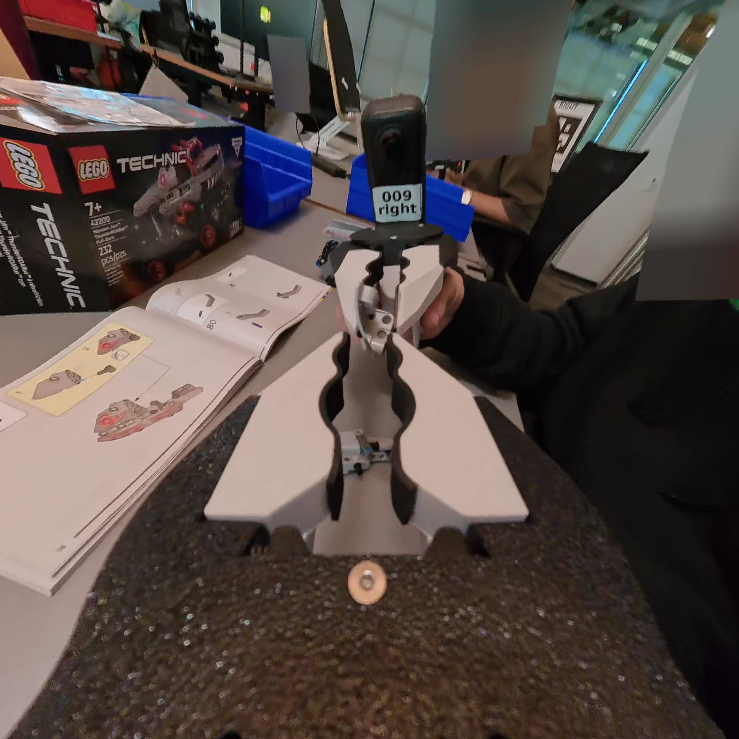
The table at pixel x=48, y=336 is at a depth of 255 millimeters.
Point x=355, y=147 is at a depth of 1513 millimeters.
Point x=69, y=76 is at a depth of 1621 millimeters.
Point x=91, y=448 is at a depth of 201 millimeters.
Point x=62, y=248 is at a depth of 245 millimeters.
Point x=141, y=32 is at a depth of 2633 millimeters.
